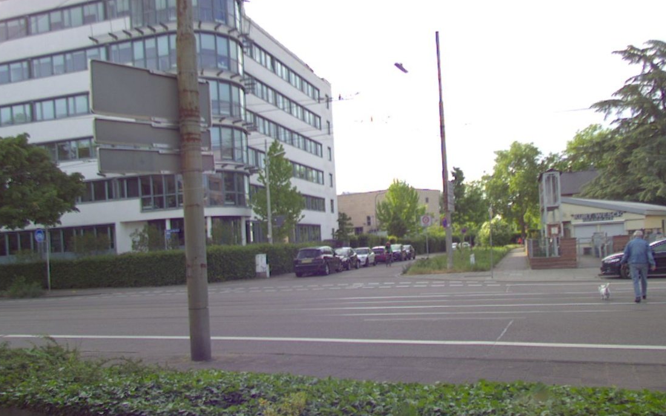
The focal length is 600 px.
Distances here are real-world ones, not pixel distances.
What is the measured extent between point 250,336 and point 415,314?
4.37m

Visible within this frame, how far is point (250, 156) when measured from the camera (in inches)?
2086

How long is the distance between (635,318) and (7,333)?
1482 cm

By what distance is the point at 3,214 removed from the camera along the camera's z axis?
95.8 feet

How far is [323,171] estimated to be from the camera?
2796 inches

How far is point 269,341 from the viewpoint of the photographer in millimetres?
11650

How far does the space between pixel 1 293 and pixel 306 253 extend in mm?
16000

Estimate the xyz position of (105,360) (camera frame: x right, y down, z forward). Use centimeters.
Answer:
(-386, 251, 1000)

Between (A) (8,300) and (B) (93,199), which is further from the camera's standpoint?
(B) (93,199)

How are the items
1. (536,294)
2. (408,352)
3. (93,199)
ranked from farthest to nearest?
(93,199) > (536,294) > (408,352)

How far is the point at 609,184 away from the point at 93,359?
7379 centimetres

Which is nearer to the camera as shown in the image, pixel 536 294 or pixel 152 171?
pixel 152 171

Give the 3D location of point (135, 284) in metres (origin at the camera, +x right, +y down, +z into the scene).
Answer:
(-10.70, 4.06, 32.38)

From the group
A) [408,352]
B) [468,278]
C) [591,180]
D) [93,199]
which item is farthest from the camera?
[591,180]

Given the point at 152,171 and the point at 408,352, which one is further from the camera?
the point at 408,352

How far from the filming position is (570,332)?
10.8 meters

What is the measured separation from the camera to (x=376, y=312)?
50.5ft

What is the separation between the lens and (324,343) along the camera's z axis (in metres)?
11.0

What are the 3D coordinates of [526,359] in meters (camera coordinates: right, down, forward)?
(2.86, 2.18, 8.86)

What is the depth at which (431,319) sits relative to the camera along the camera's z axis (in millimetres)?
13385

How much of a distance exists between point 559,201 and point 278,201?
1919 centimetres

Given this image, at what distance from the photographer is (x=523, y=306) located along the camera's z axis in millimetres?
14982

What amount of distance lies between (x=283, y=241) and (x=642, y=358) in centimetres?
3752
